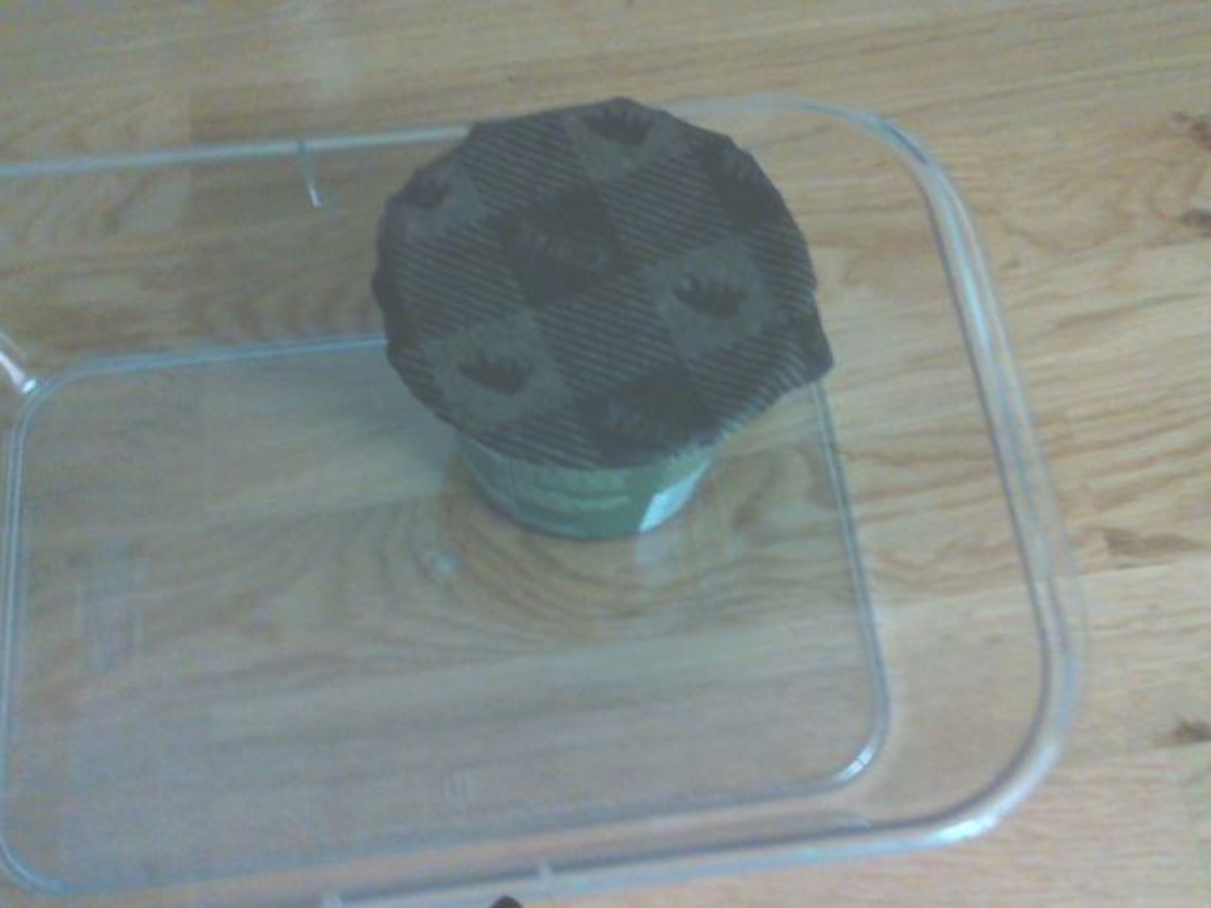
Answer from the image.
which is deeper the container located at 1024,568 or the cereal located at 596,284 The container, by depth.
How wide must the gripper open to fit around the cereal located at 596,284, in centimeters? About 9.2 centimeters.
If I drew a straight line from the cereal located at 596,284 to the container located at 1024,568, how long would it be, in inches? About 6.2 inches apart.
